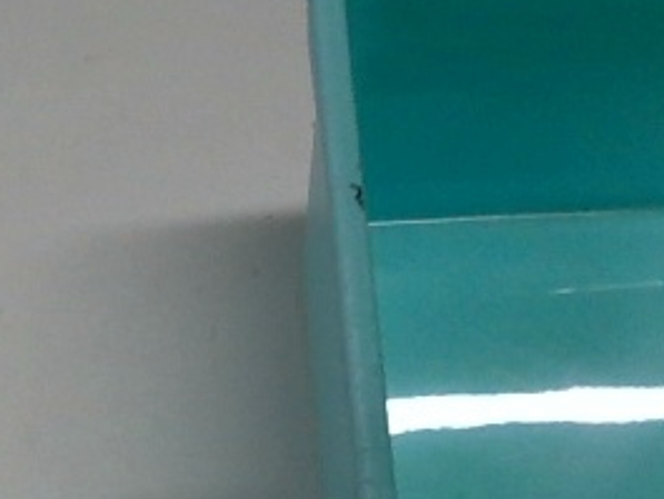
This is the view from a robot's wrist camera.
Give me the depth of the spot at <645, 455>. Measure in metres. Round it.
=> 0.21 m.
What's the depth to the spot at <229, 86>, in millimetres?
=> 226 mm.
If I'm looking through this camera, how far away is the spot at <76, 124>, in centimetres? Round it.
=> 22 cm.
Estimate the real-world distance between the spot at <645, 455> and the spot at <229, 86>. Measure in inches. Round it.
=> 5 in.
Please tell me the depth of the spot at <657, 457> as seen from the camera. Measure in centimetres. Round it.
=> 21 cm.
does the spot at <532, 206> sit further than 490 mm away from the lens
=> No.
